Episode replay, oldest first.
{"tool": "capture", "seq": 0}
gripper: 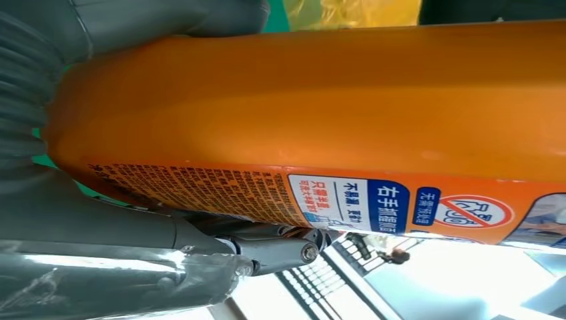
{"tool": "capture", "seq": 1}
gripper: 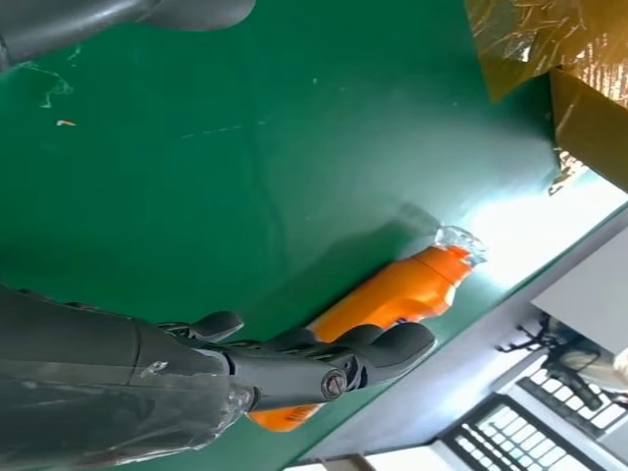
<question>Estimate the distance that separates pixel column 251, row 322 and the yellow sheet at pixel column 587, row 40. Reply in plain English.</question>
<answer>It's about 37.0cm.</answer>
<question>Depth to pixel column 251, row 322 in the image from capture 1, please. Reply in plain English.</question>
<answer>Maybe 34.1cm.</answer>
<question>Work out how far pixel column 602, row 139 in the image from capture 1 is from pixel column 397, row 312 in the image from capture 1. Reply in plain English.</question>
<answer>Around 23.8cm.</answer>
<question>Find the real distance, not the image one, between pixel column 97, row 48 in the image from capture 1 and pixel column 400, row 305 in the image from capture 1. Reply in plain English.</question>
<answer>Around 27.5cm.</answer>
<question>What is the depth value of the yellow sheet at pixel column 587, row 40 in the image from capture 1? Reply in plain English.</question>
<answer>It's roughly 38.1cm from the lens.</answer>
